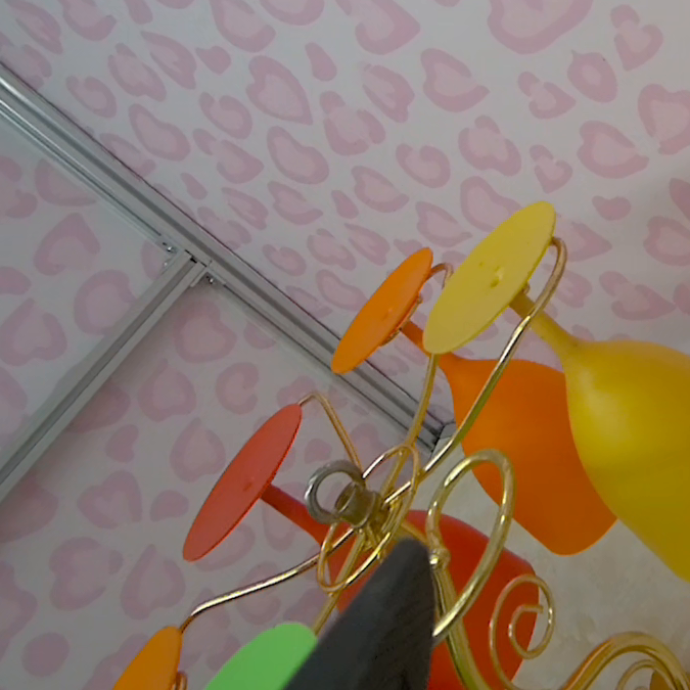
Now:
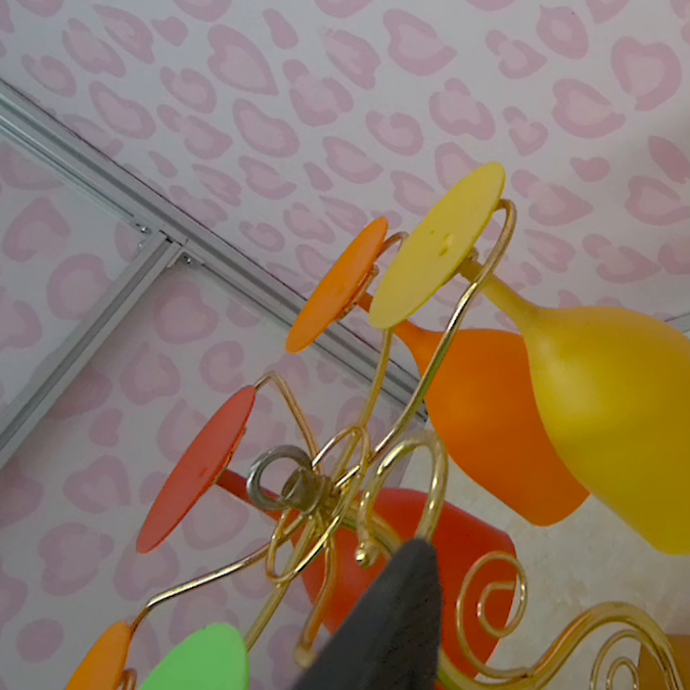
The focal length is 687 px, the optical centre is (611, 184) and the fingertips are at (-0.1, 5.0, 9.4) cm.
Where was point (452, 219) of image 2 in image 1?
[501, 253]
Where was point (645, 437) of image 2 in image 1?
[675, 469]
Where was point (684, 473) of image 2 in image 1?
out of view
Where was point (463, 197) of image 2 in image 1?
[513, 233]
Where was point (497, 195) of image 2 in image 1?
[548, 233]
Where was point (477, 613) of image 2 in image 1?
[508, 634]
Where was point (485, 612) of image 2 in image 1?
[514, 633]
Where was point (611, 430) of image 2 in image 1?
[643, 461]
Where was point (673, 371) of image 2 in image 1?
out of view
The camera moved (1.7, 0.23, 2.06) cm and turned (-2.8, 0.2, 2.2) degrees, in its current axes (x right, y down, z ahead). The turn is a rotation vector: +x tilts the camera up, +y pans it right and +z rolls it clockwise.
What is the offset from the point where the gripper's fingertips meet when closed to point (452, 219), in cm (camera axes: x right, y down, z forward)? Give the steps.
Same point in image 1: (501, 253)
Lens distortion: small
With the camera's turn undone = (501, 253) rotated by (2.8, -0.2, -2.2) degrees = (501, 223)
Parallax in x = 501 − 452 = 49 px
Pixels from centre = 501 − 611 = -110 px
Depth = (focal length × move right − pixels from centre × move ahead) ÷ parallax = (687 × 1.7 − (-110) × 2.06) ÷ 49 = (1167.9 − (-226.6)) ÷ 49 = 1394.5 ÷ 49 = 28.5 cm
Right of the camera ≈ -6.6 cm
Down from the camera ≈ 1.3 cm
Offset = (right, down, depth) − fingertips = (-6.6, 1.3, 28.5) − (-0.1, 5.0, 9.4) = (-6.5, -3.7, 19.1) cm
Between the fingers? no
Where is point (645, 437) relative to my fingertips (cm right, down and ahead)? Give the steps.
Same point in image 1: (675, 469)
Lens distortion: small
With the camera's turn undone = (675, 469) rotated by (2.8, -0.2, -2.2) degrees = (681, 428)
Parallax in x = 681 − 645 = 36 px
Pixels from centre = 681 − 611 = 70 px
Depth = (focal length × move right − pixels from centre × move ahead) ÷ parallax = (687 × 1.7 − 70 × 2.06) ÷ 36 = (1167.9 − 144.2) ÷ 36 = 1023.7 ÷ 36 = 28.4 cm
Right of the camera ≈ 1.4 cm
Down from the camera ≈ 9.7 cm
Offset = (right, down, depth) − fingertips = (1.4, 9.7, 28.4) − (-0.1, 5.0, 9.4) = (1.5, 4.7, 19.0) cm
Between the fingers? no
